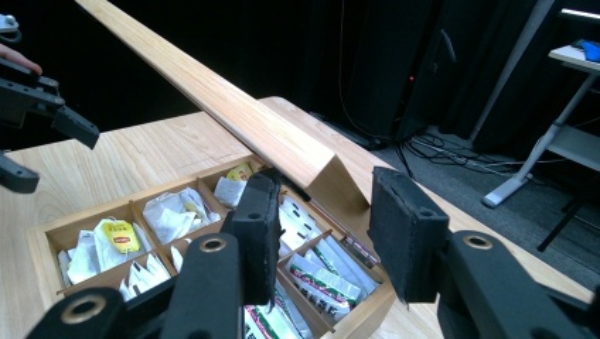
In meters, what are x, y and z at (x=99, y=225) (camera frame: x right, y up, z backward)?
(-0.174, -0.049, -0.266)

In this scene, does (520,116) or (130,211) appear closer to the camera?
(130,211)

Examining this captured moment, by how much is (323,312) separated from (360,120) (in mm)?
1626

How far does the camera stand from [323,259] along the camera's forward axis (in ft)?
0.904

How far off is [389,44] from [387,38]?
0.031 metres

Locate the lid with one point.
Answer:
(234, 106)

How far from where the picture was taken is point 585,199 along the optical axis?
128.0 cm

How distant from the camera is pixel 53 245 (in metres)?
0.259

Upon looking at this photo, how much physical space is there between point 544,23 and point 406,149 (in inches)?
37.30

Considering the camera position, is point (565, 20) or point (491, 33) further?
point (491, 33)

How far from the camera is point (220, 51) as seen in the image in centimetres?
131.9

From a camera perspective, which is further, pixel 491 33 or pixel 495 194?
pixel 491 33

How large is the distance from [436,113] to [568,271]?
3.665ft

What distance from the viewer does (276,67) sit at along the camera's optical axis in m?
1.584

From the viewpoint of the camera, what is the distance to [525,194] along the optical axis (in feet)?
5.602

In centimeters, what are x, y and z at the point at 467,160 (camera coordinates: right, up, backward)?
(104.2, 5.6, -189.8)

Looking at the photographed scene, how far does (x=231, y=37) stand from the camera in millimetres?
1313

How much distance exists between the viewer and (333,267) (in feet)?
0.882
